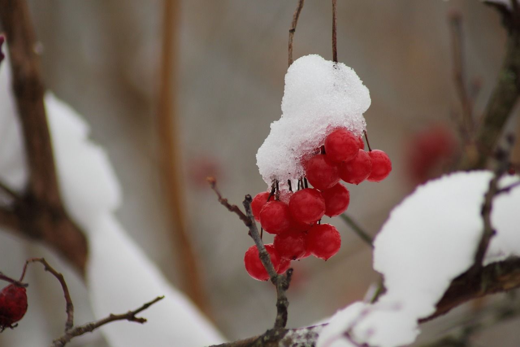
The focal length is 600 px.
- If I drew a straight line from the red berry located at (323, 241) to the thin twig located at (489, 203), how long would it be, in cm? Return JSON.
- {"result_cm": 4.6}
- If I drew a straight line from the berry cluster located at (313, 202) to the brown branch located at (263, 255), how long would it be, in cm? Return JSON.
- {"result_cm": 2.4}
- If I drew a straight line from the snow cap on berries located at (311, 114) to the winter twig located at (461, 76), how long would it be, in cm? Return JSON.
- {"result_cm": 12.5}
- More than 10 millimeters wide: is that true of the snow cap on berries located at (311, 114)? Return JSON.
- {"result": true}
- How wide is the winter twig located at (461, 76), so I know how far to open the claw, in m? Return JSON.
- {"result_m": 0.004}
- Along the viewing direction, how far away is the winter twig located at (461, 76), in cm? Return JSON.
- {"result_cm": 26.0}
